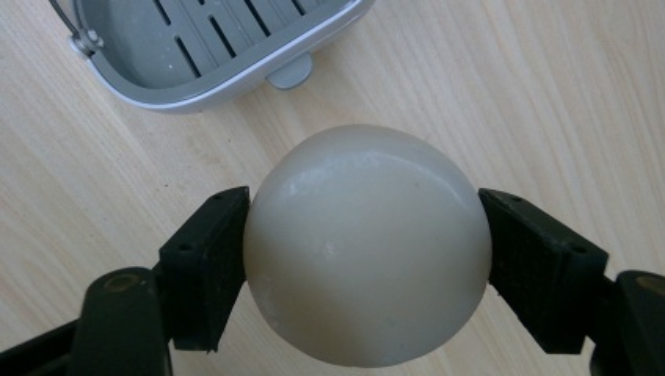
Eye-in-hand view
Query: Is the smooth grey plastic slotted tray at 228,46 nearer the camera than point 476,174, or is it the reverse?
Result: The smooth grey plastic slotted tray at 228,46
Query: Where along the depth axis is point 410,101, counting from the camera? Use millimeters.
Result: Roughly 194 mm
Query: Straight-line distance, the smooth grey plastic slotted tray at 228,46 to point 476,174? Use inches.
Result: Roughly 6.1 in
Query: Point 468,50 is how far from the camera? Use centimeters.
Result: Roughly 19.2 cm
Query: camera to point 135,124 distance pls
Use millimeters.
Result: Roughly 179 mm
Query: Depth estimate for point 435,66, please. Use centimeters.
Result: Roughly 19.2 cm
